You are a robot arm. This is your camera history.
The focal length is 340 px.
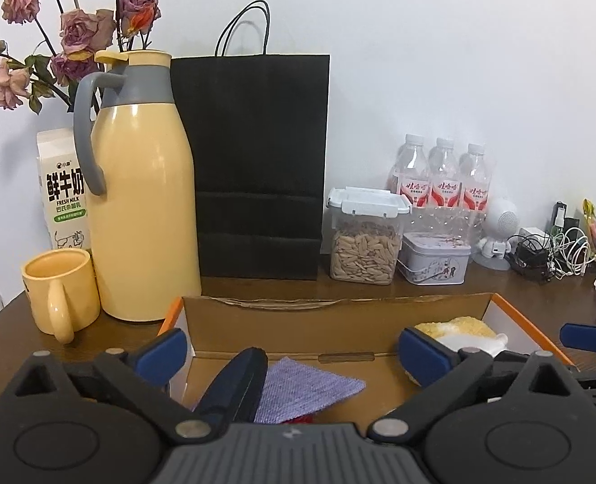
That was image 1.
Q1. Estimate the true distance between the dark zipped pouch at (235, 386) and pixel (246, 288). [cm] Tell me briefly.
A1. Straight line: 28.1 cm.

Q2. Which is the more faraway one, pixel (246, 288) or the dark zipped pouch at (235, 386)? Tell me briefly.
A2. Pixel (246, 288), I'd say.

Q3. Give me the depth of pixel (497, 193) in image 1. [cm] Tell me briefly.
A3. That's 59.4 cm.

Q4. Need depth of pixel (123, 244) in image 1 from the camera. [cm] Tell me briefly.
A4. About 33.2 cm from the camera.

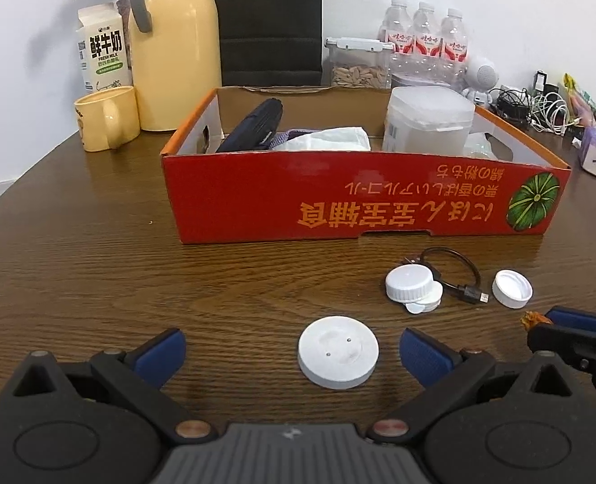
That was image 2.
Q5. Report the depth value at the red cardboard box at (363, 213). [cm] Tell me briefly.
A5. The red cardboard box at (363, 213) sits about 22.9 cm away.

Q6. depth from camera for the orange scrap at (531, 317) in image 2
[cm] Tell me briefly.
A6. Around 14.9 cm.

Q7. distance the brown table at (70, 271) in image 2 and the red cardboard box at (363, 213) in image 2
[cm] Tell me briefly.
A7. Straight line: 22.2 cm.

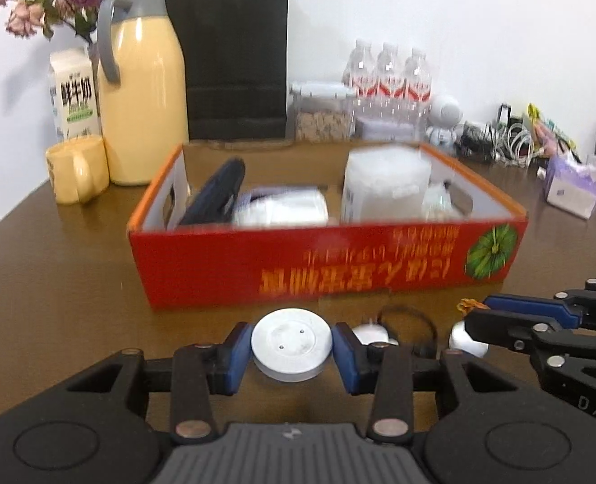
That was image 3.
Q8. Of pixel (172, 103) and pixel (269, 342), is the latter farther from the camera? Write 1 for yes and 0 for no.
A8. 0

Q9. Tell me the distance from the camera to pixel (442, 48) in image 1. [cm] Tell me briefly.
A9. About 49.9 cm from the camera.

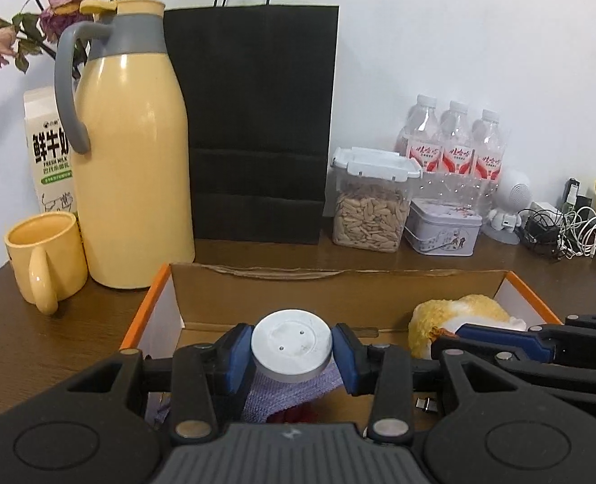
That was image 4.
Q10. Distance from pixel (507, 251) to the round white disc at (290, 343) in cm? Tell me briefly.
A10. My estimate is 51.8 cm.

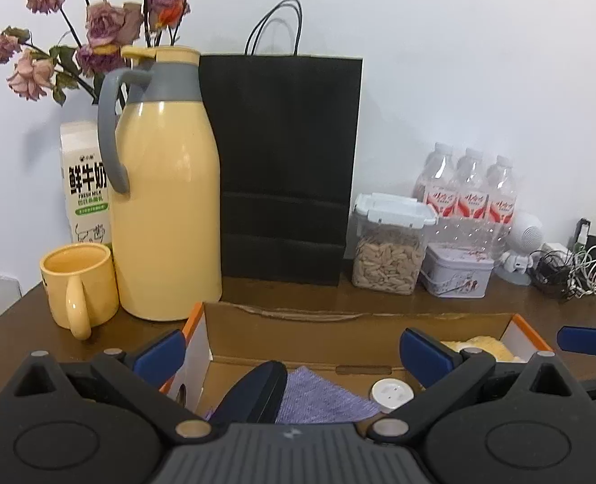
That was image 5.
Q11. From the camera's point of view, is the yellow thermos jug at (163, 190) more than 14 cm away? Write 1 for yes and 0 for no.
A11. 1

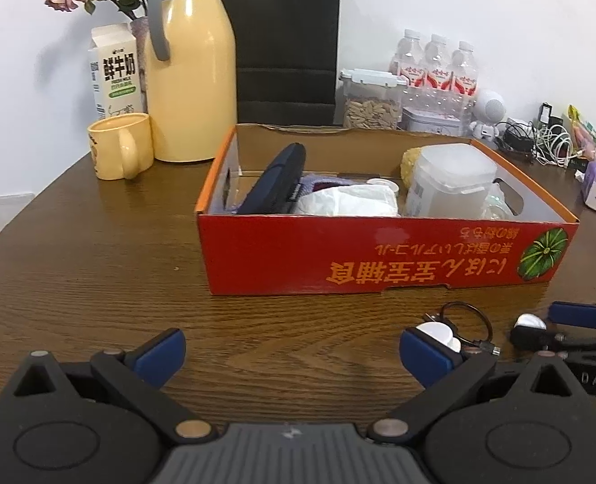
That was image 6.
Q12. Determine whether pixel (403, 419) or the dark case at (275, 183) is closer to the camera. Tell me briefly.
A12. The nearer one is pixel (403, 419).

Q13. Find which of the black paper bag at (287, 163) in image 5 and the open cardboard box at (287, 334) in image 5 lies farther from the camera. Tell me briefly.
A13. The black paper bag is further.

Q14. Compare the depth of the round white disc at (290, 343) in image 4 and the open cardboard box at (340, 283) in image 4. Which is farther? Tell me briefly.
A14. The open cardboard box.

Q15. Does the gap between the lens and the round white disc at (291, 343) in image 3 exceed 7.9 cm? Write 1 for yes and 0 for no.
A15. 1

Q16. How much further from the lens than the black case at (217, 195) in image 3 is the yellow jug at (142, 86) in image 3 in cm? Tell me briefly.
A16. Estimated 12.8 cm.

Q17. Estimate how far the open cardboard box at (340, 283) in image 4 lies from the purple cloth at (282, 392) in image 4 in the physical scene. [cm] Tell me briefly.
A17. My estimate is 12.0 cm.

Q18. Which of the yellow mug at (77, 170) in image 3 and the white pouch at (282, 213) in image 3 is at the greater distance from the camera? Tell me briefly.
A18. The yellow mug is the more distant one.

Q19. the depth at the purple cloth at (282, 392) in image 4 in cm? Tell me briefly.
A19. 18.4 cm, roughly.

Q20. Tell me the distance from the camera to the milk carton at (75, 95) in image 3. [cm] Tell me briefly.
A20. It's roughly 44.2 cm from the lens.

